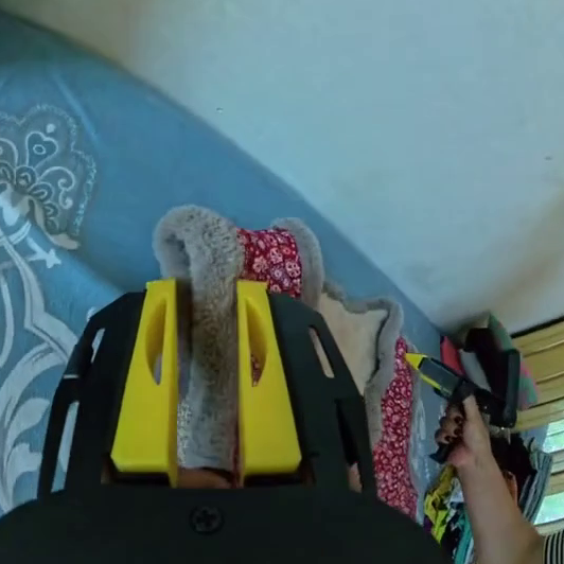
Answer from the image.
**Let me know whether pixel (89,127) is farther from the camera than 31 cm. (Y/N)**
N

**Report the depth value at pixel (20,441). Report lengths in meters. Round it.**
0.10 m

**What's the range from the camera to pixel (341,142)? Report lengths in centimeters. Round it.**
37 cm

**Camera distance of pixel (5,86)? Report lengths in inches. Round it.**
5 in

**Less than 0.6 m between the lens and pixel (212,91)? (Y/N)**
Y

